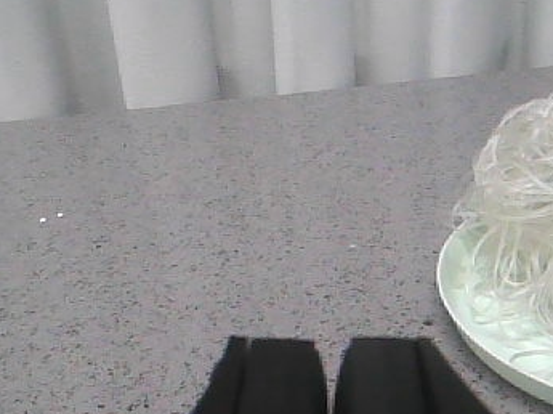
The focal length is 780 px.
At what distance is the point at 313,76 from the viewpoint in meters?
0.683

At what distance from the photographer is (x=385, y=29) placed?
70.2 cm

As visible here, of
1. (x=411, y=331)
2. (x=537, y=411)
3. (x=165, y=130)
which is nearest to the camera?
(x=537, y=411)

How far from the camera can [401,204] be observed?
495mm

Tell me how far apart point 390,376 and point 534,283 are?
28.6 cm

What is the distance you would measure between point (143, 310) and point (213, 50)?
33.3 centimetres

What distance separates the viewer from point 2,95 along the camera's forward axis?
67.8 centimetres

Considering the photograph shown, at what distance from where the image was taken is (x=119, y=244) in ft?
1.599

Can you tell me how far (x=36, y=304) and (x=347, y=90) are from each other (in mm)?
339

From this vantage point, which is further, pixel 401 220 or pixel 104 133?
pixel 104 133

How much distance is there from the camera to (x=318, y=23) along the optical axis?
66.4 cm

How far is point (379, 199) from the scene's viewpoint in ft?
1.654

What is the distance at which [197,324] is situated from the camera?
409 millimetres

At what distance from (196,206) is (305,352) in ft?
1.369

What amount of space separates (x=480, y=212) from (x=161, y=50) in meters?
0.365

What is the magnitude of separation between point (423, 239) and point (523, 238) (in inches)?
3.78

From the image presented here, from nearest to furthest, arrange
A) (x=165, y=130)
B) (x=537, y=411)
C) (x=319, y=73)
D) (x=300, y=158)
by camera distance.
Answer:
(x=537, y=411) < (x=300, y=158) < (x=165, y=130) < (x=319, y=73)

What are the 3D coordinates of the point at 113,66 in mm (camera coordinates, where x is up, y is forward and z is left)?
(122, 697, 141)

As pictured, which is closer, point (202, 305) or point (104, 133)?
point (202, 305)

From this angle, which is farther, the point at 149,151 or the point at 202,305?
the point at 149,151

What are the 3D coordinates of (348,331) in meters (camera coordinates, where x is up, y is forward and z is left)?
(-0.062, 0.392, -0.036)

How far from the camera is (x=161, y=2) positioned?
2.129ft

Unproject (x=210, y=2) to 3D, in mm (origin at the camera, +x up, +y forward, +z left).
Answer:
(174, 678, 56)
